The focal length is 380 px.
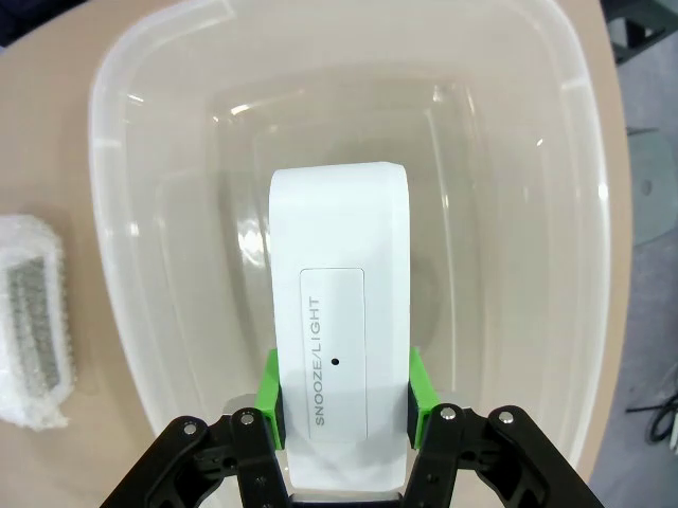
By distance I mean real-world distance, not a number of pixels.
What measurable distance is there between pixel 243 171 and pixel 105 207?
108 mm

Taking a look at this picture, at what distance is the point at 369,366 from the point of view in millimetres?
121

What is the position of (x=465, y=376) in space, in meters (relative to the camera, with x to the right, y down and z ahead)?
(0.092, 0.083, 0.261)

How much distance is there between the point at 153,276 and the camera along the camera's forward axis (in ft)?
0.536

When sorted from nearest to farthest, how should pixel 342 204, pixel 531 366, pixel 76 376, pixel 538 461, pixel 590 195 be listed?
pixel 538 461 → pixel 342 204 → pixel 590 195 → pixel 531 366 → pixel 76 376

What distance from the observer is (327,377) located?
0.122 metres

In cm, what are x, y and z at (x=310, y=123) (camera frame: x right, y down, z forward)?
(-1.7, -8.5, 22.5)

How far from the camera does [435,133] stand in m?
0.226

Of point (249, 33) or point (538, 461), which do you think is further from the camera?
point (249, 33)

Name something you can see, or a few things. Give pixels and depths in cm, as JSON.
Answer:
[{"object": "tub", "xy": [107, 159], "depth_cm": 13.4}, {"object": "bare clock", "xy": [337, 266], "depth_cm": 11.6}]

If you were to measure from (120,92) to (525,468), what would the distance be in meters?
0.193

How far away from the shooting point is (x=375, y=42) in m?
0.214

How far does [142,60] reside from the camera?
0.421ft

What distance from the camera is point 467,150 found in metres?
0.227

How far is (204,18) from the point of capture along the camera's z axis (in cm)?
12.4

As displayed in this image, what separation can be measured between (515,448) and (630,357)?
5.511 ft

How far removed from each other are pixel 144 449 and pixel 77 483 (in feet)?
0.450

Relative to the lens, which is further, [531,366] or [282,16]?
[531,366]
